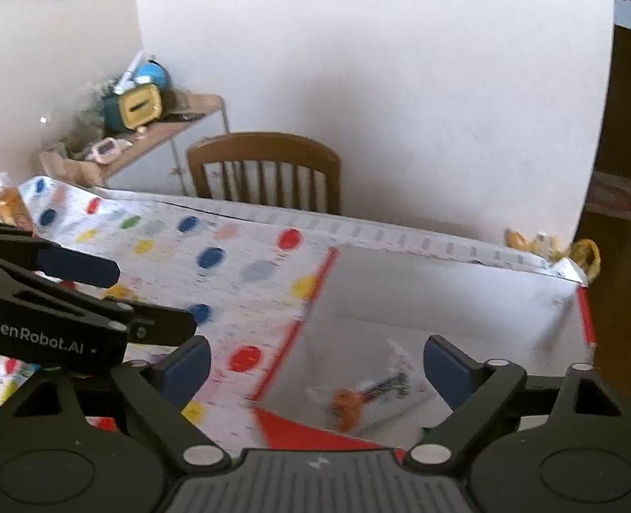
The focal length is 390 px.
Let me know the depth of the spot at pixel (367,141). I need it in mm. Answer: Maybe 1220 mm.
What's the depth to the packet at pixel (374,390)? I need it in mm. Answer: It's roughly 336 mm from the lens.
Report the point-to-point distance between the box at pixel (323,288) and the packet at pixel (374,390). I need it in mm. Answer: Best guess: 115 mm.
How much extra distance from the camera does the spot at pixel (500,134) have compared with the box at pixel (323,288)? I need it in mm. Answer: I'd say 650 mm.
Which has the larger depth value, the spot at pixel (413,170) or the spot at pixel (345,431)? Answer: Probably the spot at pixel (413,170).
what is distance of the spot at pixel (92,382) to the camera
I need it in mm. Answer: 80 mm or so.
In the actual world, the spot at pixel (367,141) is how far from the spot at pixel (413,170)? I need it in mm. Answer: ~177 mm
